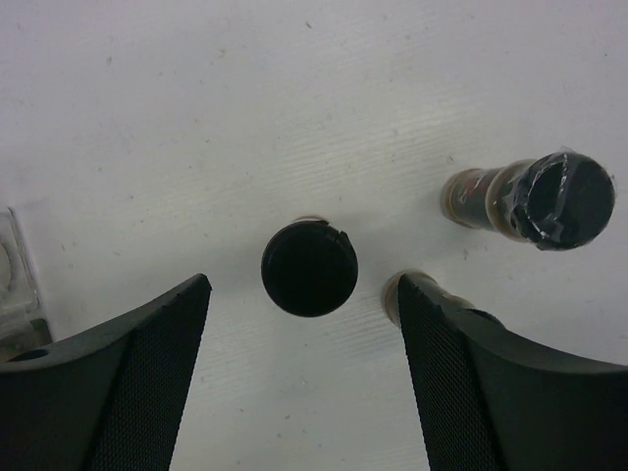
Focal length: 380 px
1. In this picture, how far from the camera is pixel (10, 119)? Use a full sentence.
Pixel (10, 119) sits 25.5 cm from the camera.
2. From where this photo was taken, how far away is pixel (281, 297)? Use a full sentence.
The estimated depth of pixel (281, 297) from the camera is 15.9 cm.
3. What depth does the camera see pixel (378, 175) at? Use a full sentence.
In this image, the depth of pixel (378, 175) is roughly 25.8 cm.
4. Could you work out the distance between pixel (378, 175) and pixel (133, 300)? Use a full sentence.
Going straight from pixel (378, 175) to pixel (133, 300) covers 19.1 cm.
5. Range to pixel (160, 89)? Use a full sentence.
The camera is separated from pixel (160, 89) by 25.3 cm.
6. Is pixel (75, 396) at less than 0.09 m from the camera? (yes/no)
yes
